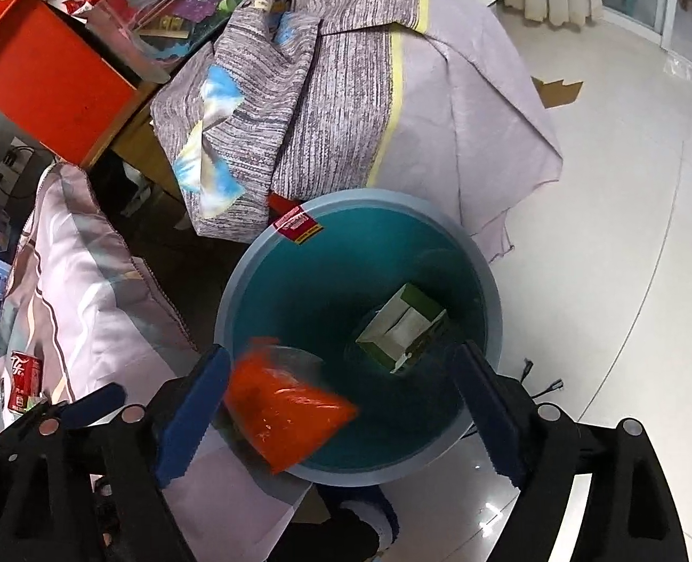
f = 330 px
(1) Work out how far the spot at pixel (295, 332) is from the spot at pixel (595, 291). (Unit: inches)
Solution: Somewhere around 22.8 inches.
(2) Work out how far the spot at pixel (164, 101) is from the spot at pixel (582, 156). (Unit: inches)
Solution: Somewhere around 33.9 inches.
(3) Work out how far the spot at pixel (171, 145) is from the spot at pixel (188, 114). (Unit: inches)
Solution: Somewhere around 2.0 inches.
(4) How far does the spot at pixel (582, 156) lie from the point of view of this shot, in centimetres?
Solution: About 60.0 centimetres.
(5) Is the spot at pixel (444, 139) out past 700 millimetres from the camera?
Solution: No.
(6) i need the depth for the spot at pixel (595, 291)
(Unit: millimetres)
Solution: Roughly 518 millimetres from the viewpoint.
